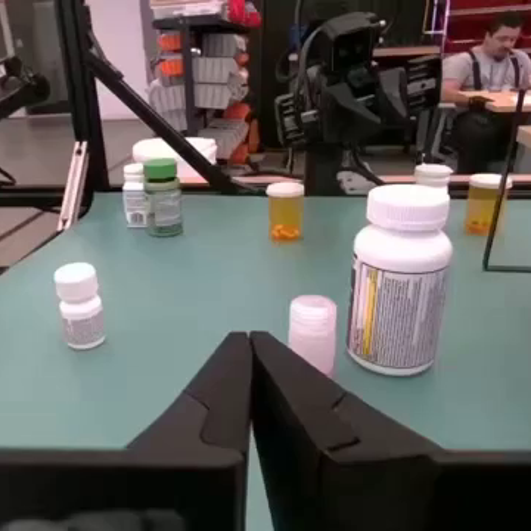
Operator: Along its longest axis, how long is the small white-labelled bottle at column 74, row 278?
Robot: 73 mm
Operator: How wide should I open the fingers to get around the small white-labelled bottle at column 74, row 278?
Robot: 34 mm
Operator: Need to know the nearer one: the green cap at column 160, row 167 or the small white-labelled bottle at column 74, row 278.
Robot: The small white-labelled bottle
